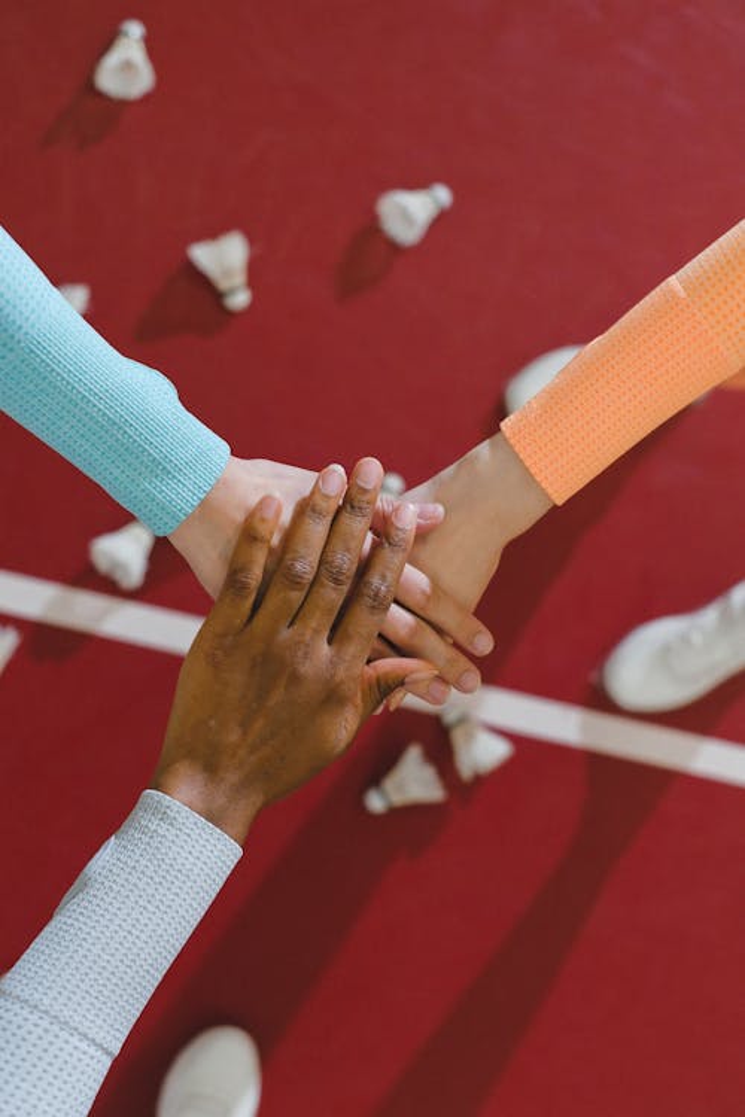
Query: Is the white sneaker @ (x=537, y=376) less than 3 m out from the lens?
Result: yes
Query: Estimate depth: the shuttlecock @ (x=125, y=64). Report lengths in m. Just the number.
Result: 1.62
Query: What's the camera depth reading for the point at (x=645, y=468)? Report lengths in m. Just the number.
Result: 1.60
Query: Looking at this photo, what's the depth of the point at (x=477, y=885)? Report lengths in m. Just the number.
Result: 1.57
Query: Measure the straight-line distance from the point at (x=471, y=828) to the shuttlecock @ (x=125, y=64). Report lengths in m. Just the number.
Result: 0.83
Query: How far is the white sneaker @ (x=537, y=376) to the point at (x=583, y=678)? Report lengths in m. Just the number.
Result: 0.30
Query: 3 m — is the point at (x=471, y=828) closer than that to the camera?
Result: yes
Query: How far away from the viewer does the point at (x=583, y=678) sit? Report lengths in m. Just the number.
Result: 1.59
